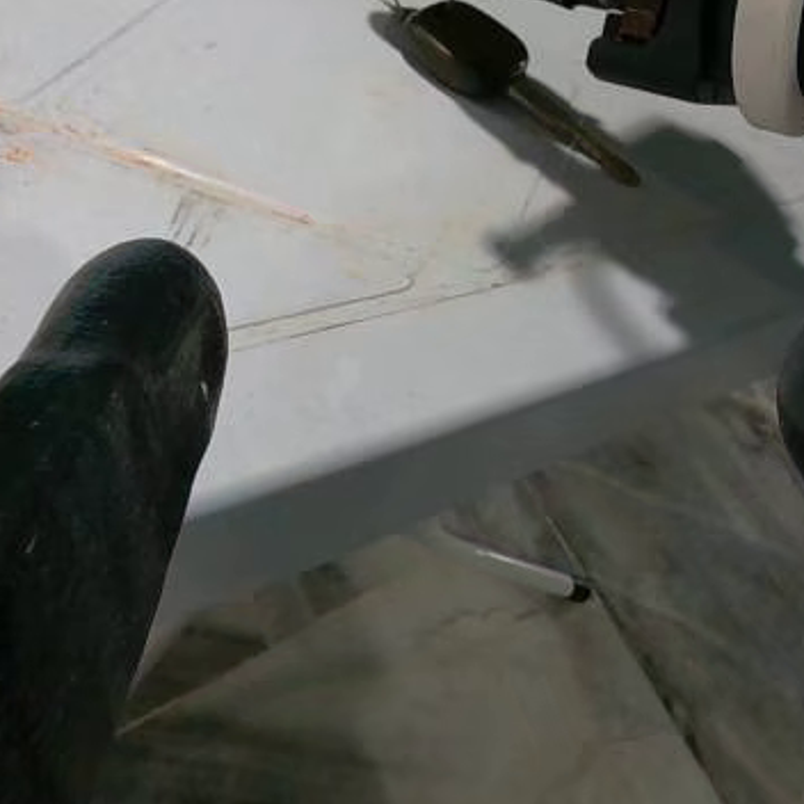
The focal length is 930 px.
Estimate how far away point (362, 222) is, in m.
0.20
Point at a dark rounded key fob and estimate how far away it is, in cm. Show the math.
Pixel: (460, 44)
Endpoints: (411, 14), (512, 81)
Size in pixels = √((512 - 411)² + (81 - 14)²) = 121 px
Actual size ≈ 3.3 cm
Depth = focal length · actual size / size in pixels = 930 · 3.3 / 121 = 25.4 cm
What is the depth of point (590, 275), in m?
0.22
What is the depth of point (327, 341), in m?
0.18
